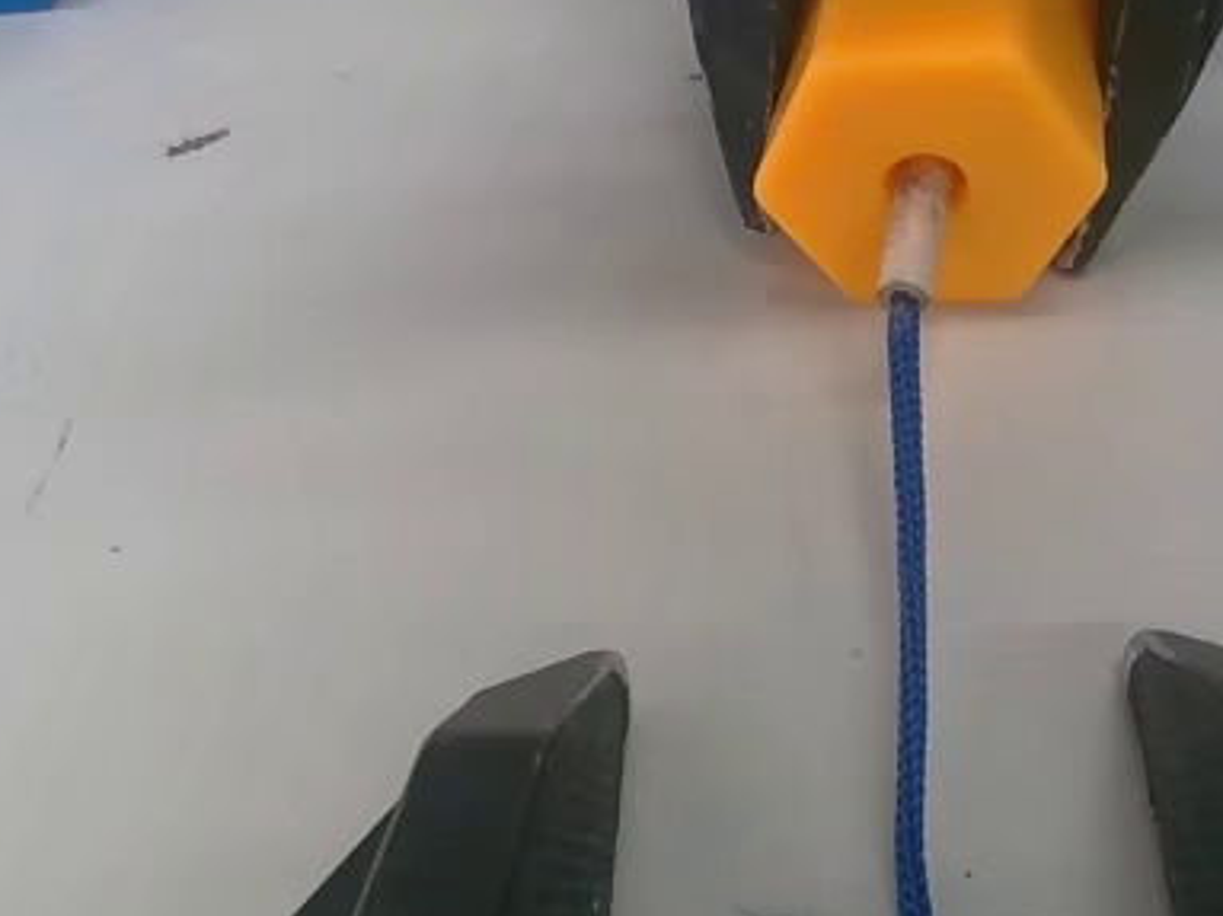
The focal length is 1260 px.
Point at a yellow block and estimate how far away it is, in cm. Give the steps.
Location: (953, 11)
Edge pixels: (787, 84), (1096, 84)
Apparent span = 1096 - 787 = 309 px
True span ≈ 2.8 cm
Distance = focal length × true span / apparent span = 1260 × 2.8 / 309 = 11.4 cm
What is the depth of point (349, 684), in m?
0.106
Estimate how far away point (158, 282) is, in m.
0.137
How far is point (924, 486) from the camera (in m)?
0.113
